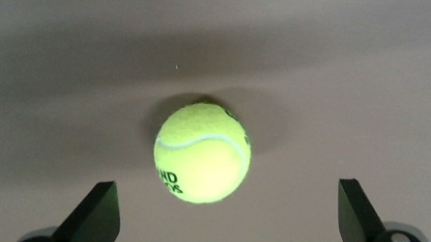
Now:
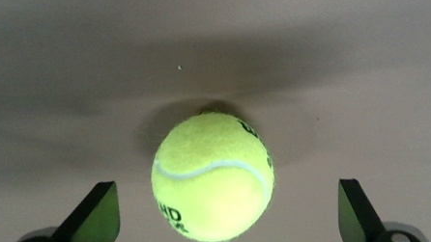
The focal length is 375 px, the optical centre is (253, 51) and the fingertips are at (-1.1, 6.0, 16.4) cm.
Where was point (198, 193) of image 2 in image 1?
[190, 158]
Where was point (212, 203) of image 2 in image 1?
[201, 167]
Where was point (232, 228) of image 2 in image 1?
[218, 190]
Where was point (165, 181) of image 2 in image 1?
[165, 152]
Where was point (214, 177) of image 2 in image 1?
[202, 146]
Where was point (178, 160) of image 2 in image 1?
[175, 135]
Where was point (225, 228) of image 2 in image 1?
[212, 190]
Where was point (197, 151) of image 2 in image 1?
[190, 127]
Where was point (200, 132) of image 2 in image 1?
[192, 114]
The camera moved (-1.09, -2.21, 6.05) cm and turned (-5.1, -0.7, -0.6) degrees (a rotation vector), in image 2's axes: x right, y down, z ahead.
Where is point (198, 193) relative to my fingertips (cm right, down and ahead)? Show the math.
Same point in image 1: (190, 158)
Lens distortion: small
Without the rotation = (190, 158) rotated by (5.1, 0.7, 0.6) degrees = (195, 122)
Shift in y = 122 - 193 = -71 px
Pixels from centre = 122 - 51 = 71 px
Depth = (focal length * move down - pixels from centre * move ahead) / shift = (375 * (-2.21) - 71 * 6.05) / (-71) = (-828.75 - 429.55) / (-71) = -1258.3 / (-71) = 17.7 cm
Right of the camera = (x - centre x) * depth / focal length = (198 - 253) * 17.7 / 375 = -2.6 cm
Down from the camera = (y - centre y) * depth / focal length = (193 - 51) * 17.7 / 375 = 6.7 cm
From the fingertips = (right, down, depth) - fingertips = (-2.6, 6.7, 17.7) - (-1.1, 6.0, 16.4) = (-1.5, 0.7, 1.3) cm
Is that point where the fingertips would close? maybe
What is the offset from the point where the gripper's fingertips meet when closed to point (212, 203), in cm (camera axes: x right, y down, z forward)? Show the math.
Same point in image 1: (201, 167)
Lens distortion: small
Without the rotation = (201, 167) rotated by (5.1, 0.7, 0.6) degrees = (206, 131)
Shift in y = 131 - 203 = -72 px
Pixels from centre = 131 - 51 = 80 px
Depth = (focal length * move down - pixels from centre * move ahead) / shift = (375 * (-2.21) - 80 * 6.05) / (-72) = (-828.75 - 484) / (-72) = -1312.75 / (-72) = 18.2 cm
Right of the camera = (x - centre x) * depth / focal length = (212 - 253) * 18.2 / 375 = -2.0 cm
Down from the camera = (y - centre y) * depth / focal length = (203 - 51) * 18.2 / 375 = 7.4 cm
From the fingertips = (right, down, depth) - fingertips = (-2.0, 7.4, 18.2) - (-1.1, 6.0, 16.4) = (-0.9, 1.4, 1.8) cm
Is that point where the fingertips would close? no
